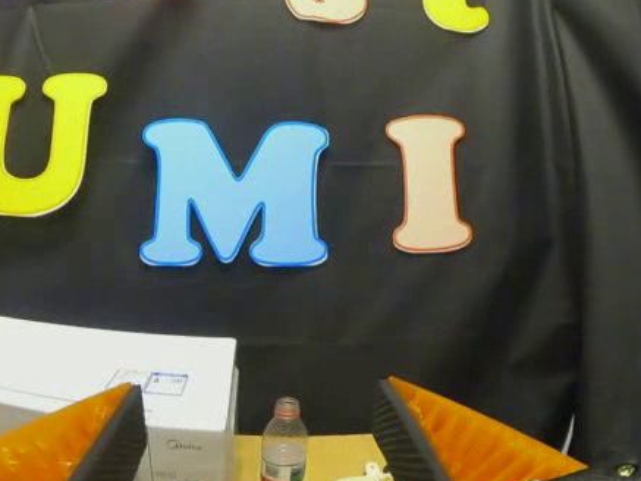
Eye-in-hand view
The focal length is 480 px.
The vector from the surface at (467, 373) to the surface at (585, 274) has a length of 32.0 cm.
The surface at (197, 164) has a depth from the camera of 81.0 cm.
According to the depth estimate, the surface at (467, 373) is 88.5 cm from the camera.
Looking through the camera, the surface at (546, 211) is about 92.4 cm away.
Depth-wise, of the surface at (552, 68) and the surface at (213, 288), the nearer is the surface at (213, 288).
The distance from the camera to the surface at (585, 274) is 81.7 cm.
